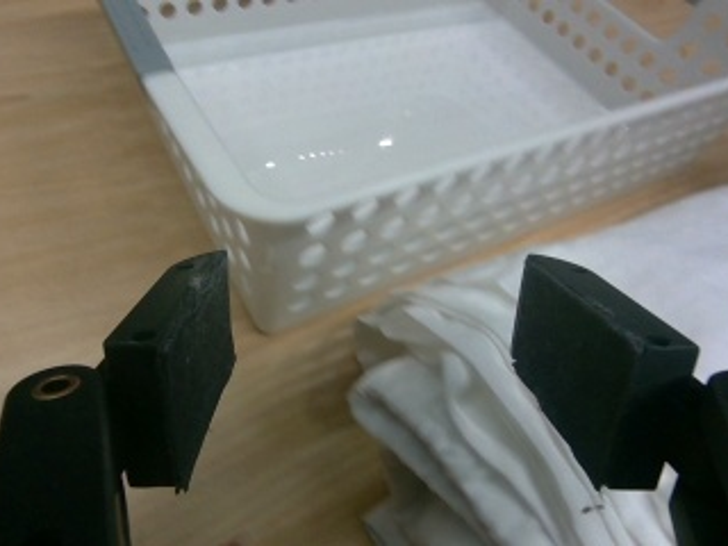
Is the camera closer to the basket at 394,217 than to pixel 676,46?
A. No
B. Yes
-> B.
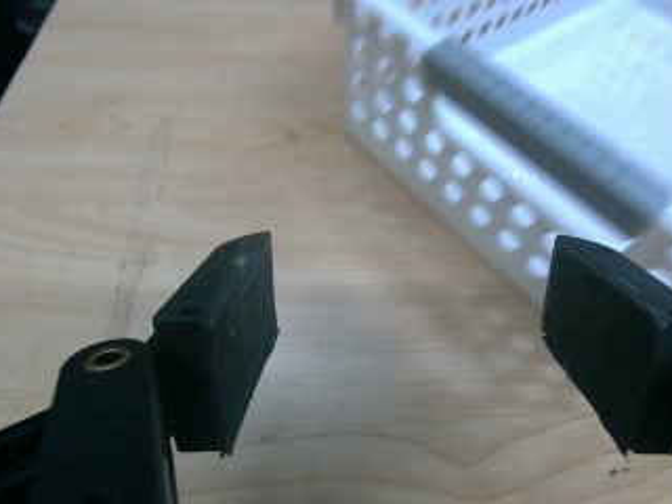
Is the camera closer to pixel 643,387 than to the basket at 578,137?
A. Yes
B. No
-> A.
